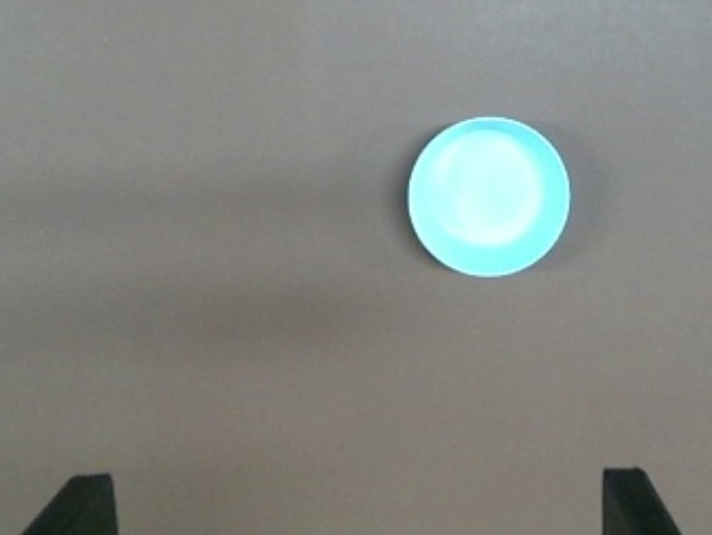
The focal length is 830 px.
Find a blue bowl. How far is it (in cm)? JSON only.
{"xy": [489, 197], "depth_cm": 63.6}
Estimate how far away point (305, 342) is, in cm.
66.7
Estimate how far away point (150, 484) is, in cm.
68.5
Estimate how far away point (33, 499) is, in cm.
68.9
